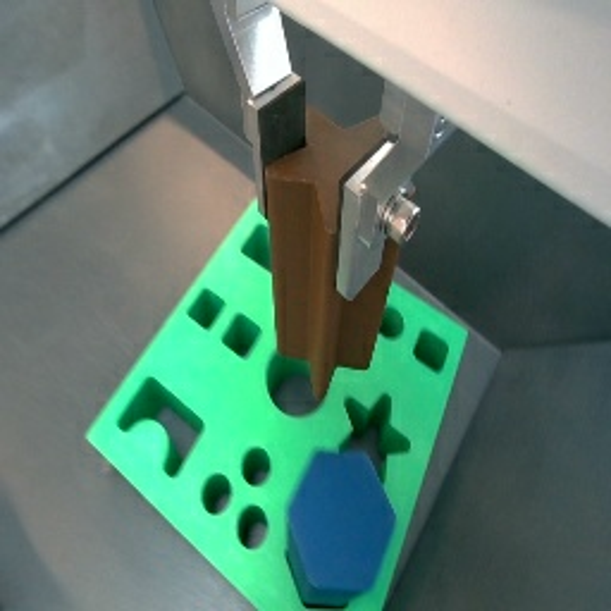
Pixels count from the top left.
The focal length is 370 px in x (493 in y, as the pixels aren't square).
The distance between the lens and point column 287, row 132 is 14 cm.
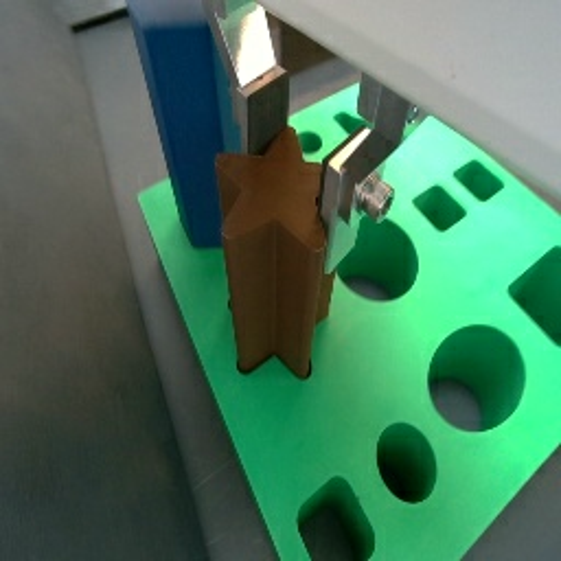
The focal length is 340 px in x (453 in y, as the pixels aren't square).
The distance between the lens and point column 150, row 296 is 26 cm.
